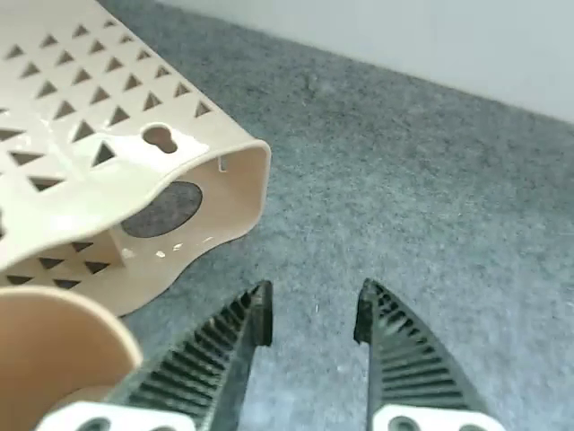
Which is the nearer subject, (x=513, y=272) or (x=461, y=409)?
(x=461, y=409)

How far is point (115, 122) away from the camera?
0.550 feet

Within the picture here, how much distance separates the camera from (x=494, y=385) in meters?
0.206

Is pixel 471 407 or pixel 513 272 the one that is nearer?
pixel 471 407

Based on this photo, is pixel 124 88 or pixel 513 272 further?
pixel 513 272

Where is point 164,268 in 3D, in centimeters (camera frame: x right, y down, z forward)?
(-7.0, 2.8, 21.2)

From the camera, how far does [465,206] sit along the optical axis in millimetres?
269

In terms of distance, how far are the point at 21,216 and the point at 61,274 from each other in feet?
0.233

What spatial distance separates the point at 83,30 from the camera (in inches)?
7.90

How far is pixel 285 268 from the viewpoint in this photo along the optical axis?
0.224 m

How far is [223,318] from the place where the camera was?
0.107 meters

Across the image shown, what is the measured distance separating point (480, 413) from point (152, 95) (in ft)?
0.555

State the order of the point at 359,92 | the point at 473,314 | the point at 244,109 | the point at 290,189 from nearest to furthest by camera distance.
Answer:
the point at 473,314, the point at 290,189, the point at 244,109, the point at 359,92

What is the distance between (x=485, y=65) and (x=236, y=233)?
0.788ft

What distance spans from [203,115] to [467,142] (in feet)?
0.692

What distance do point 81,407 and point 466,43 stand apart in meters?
0.334

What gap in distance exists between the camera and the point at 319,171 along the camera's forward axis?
267mm

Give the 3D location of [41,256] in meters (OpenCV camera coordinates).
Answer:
(-0.127, 0.020, 0.201)

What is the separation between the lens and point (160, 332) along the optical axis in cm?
19.6

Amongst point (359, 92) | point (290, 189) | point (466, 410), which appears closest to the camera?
point (466, 410)

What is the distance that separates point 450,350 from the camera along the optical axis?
0.697 feet

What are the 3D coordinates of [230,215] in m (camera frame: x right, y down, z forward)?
(-0.039, -0.001, 0.234)

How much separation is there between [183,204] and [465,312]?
0.171 metres
